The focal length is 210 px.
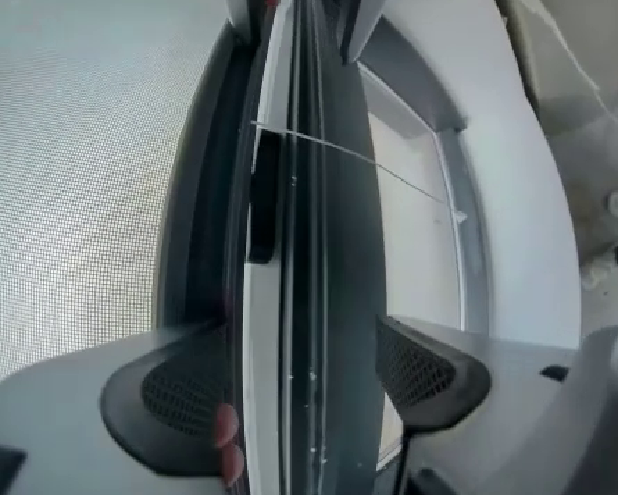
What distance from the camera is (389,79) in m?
0.445

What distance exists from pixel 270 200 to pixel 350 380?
0.146m

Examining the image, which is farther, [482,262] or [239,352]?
[482,262]

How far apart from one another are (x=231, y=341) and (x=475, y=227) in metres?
0.782

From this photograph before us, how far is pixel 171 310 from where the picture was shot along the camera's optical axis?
0.080 meters

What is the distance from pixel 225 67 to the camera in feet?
0.324

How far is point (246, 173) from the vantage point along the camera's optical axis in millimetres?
103

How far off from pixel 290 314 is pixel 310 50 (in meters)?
0.257

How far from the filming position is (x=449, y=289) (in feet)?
1.862

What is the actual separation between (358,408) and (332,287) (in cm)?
10.2

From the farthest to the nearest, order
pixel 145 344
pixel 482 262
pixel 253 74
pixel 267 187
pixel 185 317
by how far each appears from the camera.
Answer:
pixel 482 262 > pixel 267 187 > pixel 253 74 > pixel 185 317 > pixel 145 344

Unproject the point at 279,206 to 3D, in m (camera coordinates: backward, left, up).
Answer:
(-0.151, 0.021, 0.030)

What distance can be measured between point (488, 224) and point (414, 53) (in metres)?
0.582

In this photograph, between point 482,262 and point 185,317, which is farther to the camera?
point 482,262

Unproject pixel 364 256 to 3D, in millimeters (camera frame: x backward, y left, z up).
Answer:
(-168, -45, -8)

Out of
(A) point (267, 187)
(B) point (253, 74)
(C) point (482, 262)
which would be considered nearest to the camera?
(B) point (253, 74)

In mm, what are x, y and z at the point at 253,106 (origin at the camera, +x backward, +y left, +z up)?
(-106, 33, 84)

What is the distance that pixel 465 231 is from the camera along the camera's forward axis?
0.613m

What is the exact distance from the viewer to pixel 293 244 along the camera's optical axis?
0.141 m

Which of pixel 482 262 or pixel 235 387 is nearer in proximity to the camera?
pixel 235 387

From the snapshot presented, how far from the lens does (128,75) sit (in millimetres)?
123

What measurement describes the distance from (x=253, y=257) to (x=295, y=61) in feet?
0.649

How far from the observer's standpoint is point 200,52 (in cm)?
16.9
